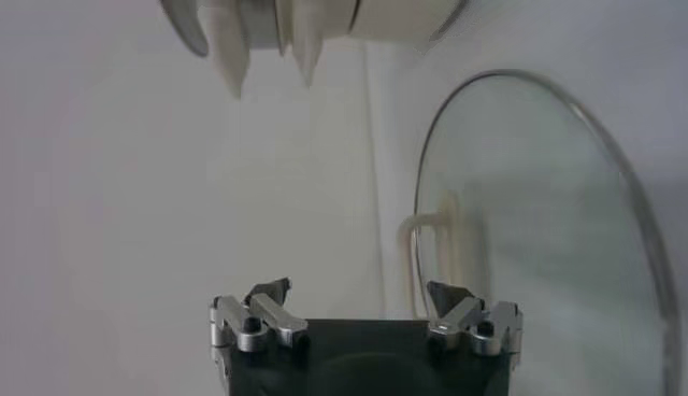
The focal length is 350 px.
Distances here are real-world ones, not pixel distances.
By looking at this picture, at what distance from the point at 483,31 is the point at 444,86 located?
0.073 meters

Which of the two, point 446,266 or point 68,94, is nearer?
point 446,266

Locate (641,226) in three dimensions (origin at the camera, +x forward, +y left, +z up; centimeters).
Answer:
(17.1, -14.4, -1.3)

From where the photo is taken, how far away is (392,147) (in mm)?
509

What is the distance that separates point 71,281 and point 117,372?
0.168 meters

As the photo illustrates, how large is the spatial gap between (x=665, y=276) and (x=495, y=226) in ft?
0.413

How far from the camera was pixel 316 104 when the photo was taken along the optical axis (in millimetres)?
611

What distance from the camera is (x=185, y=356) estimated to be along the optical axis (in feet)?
1.930

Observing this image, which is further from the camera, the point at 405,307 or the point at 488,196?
the point at 405,307

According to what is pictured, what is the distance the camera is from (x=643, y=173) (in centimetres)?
16.7

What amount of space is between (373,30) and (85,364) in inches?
26.39

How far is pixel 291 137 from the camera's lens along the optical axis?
0.607m

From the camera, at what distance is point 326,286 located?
61.4 cm

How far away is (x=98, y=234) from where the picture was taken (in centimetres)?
57.5

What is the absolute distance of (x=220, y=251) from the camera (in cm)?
59.5

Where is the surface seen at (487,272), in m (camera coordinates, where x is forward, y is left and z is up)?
(0.304, -0.122, -0.063)

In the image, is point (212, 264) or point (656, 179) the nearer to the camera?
point (656, 179)

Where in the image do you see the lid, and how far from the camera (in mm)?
(538, 227), 238 mm
